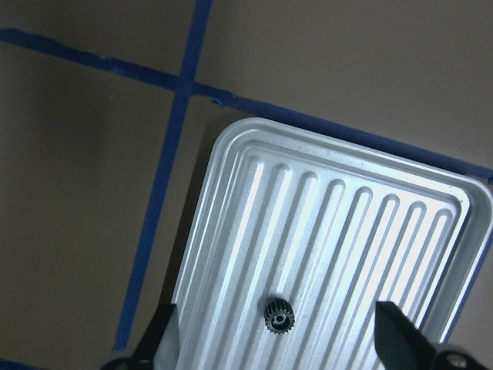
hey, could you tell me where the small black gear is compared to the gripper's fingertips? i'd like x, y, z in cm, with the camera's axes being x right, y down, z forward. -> (1.1, 3.6, 9.6)
